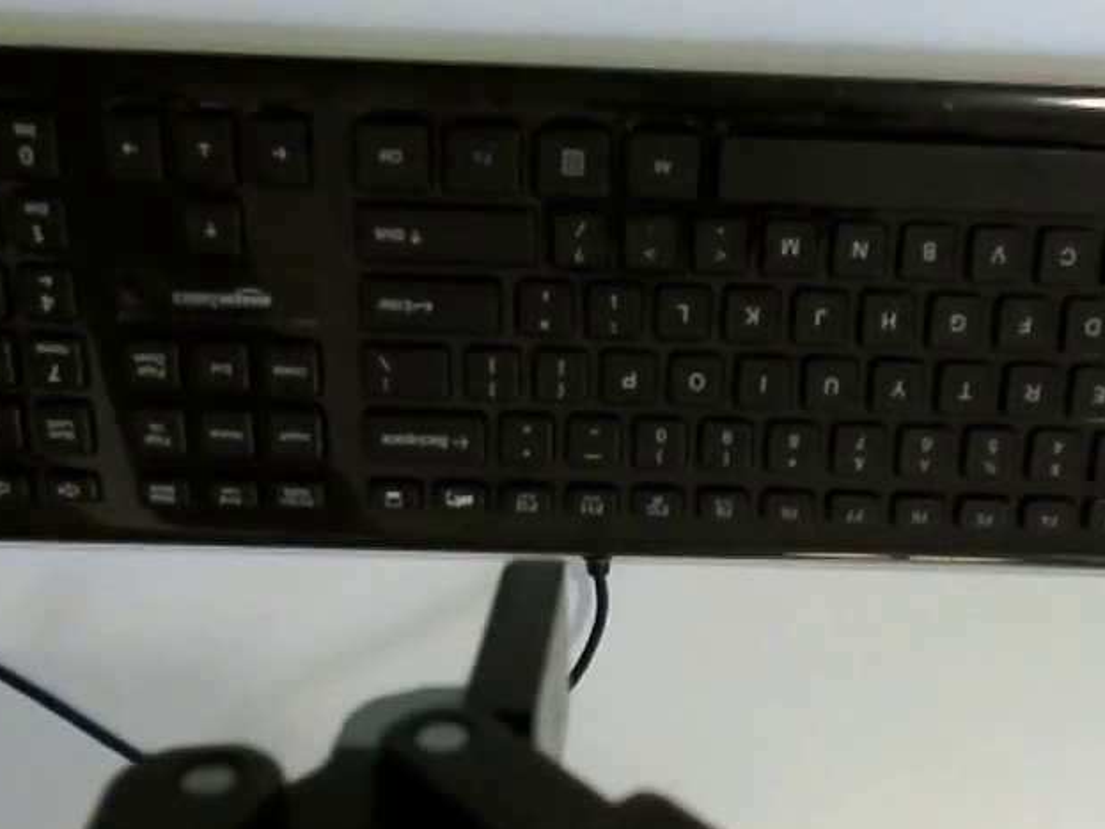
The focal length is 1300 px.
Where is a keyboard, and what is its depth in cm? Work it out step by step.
Pixel: (201, 295)
Endpoints: (569, 550), (586, 69)
Size in the image = √((586 - 569)² + (550 - 69)²) = 481 px
True size ≈ 13.5 cm
Depth = focal length × true size / size in the image = 1300 × 13.5 / 481 = 36.5 cm
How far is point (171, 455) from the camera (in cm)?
37.1
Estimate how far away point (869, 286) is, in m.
0.359
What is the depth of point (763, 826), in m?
0.447
